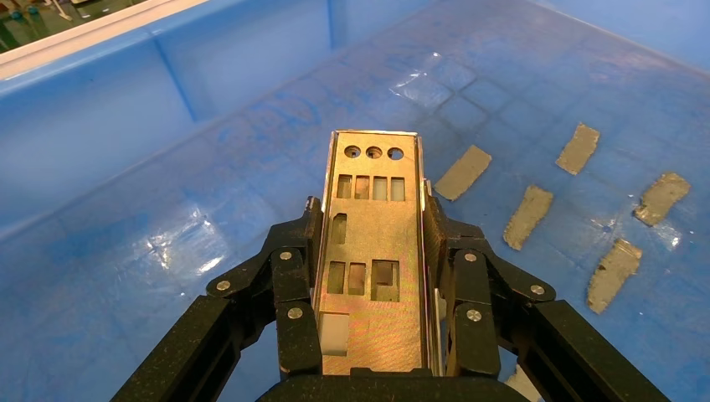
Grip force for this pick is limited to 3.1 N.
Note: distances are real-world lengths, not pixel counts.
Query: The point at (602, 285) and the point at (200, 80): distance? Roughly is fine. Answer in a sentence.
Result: distance from the point at (602, 285) to the point at (200, 80) is roughly 26 cm
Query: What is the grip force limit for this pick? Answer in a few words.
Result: 3.1 N
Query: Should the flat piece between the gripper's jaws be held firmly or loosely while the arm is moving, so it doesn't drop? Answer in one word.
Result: Firmly
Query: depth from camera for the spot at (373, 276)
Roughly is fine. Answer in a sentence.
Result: The z-distance from the camera to the spot at (373, 276) is 15 cm.
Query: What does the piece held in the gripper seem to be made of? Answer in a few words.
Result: Shiny metal, possibly sheet metal
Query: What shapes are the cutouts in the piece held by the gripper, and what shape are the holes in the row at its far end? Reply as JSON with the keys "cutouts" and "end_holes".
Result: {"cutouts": "mostly rectangular", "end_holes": "round"}
